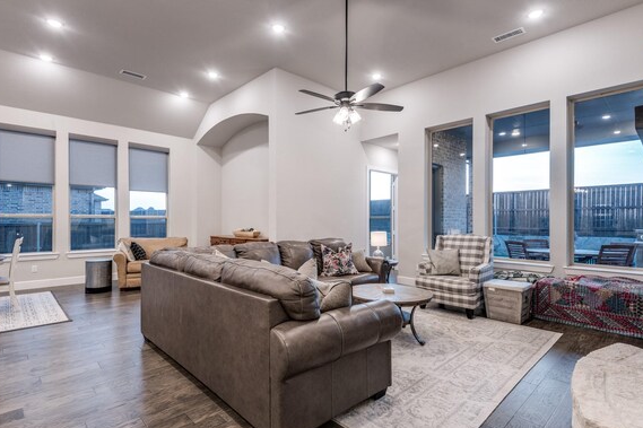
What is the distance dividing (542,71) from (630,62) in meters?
0.90

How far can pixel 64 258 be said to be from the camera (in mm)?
6089

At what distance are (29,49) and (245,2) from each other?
3622mm

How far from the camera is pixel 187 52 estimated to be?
16.6 ft

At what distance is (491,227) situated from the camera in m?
5.33

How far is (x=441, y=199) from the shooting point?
613 centimetres

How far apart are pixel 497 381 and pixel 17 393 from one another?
11.4 ft

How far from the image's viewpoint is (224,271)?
87.5 inches

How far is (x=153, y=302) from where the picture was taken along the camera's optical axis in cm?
300

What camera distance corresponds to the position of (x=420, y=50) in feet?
16.8

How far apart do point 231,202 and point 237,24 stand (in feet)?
13.4

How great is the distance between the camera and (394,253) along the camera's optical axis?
26.9ft

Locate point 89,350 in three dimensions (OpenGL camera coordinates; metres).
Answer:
(-2.16, -1.28, -3.03)

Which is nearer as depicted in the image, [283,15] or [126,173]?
[283,15]

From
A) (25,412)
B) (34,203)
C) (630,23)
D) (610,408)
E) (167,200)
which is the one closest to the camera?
(610,408)

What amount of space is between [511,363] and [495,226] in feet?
9.73

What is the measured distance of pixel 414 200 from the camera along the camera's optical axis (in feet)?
19.9

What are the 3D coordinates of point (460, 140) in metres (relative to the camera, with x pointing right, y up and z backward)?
(2.40, 1.27, -5.91)

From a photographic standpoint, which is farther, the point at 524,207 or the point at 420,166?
the point at 420,166

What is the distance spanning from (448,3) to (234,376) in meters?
4.49

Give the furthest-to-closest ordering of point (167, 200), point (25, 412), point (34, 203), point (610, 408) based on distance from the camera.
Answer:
1. point (167, 200)
2. point (34, 203)
3. point (25, 412)
4. point (610, 408)

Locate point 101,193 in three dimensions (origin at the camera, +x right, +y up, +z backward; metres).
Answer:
(-4.51, 0.41, -6.74)

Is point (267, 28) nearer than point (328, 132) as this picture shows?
Yes
